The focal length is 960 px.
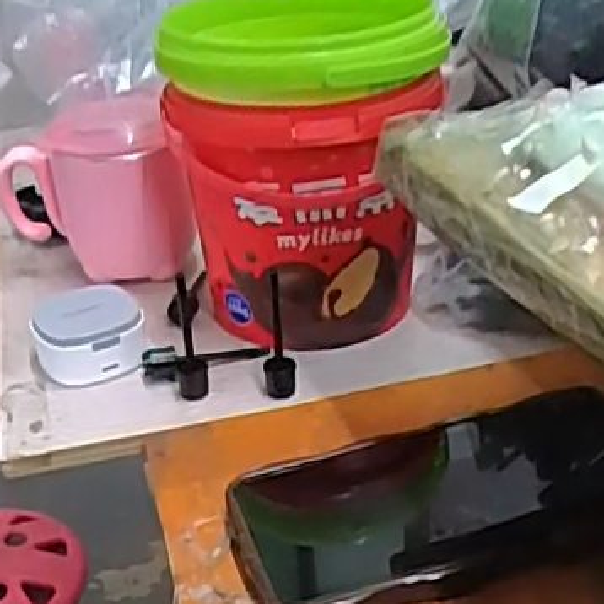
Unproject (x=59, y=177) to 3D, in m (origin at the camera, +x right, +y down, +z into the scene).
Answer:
(-0.137, -0.070, 0.542)

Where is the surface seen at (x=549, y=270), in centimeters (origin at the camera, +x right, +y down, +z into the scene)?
(6.5, -0.8, 25.8)

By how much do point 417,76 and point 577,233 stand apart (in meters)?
0.184

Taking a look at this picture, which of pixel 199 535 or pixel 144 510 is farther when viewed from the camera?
pixel 144 510

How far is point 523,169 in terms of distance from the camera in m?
0.300

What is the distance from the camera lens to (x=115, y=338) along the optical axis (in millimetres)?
464

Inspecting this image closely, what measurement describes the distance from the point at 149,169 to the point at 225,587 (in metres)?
0.249

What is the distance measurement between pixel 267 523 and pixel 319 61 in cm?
25.9

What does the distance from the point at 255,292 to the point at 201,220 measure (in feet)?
0.156

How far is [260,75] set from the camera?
41.1cm

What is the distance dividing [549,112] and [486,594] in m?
0.163

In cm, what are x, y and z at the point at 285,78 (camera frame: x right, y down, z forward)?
(-0.7, -9.3, 40.8)

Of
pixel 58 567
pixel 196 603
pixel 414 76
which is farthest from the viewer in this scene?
pixel 58 567

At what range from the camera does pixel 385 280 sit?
47.7 centimetres

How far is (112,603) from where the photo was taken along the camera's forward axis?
4.292 ft

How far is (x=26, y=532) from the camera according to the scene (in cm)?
139.7

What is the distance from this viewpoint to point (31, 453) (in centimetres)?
43.0

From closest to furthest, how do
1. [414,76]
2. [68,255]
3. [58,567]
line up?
[414,76]
[68,255]
[58,567]

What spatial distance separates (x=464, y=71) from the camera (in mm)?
534

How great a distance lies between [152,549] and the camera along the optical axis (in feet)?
4.676

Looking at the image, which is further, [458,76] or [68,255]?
[68,255]

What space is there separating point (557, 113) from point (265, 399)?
0.659 ft
